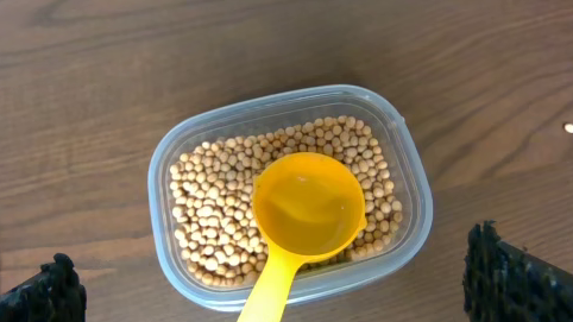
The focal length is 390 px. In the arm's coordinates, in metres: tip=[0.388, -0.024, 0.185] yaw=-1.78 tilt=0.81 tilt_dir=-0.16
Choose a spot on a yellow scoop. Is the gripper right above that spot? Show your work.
Yellow scoop: at (308, 204)
Spot straight below the gripper: (269, 294)
Error right in the image: about 0.023 m
Error up in the image: about 0.052 m
Image right, in the arm's axes = (cos(yaw), sin(yaw)) = (cos(-1.78), sin(-1.78)) = (-0.208, -0.978)
Image up, in the arm's axes = (-sin(yaw), cos(yaw)) = (0.978, -0.208)
Move = error right * image right + error up * image up = 0.023 * (-0.208, -0.978) + 0.052 * (0.978, -0.208) = (0.046, -0.033) m
Goal = tip + move = (0.388, -0.024) + (0.046, -0.033) = (0.434, -0.057) m
Length of the move = sqrt(0.046^2 + (-0.033)^2) = 0.057 m
Lined up (within 0.02 m)? 0.057 >= 0.02, so no
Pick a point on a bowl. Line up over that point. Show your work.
Bowl: at (256, 117)
Spot straight below the gripper: (269, 294)
Error right in the image: about -0.009 m
Error up in the image: about 0.106 m
Image right, in the arm's axes = (cos(yaw), sin(yaw)) = (cos(-1.78), sin(-1.78)) = (-0.208, -0.978)
Image up, in the arm's axes = (-sin(yaw), cos(yaw)) = (0.978, -0.208)
Move = error right * image right + error up * image up = -0.009 * (-0.208, -0.978) + 0.106 * (0.978, -0.208) = (0.106, -0.013) m
Goal = tip + move = (0.388, -0.024) + (0.106, -0.013) = (0.494, -0.037) m
Length of the move = sqrt(0.106^2 + (-0.013)^2) = 0.107 m
Already lined up (within 0.02 m)? 0.107 >= 0.02, so no
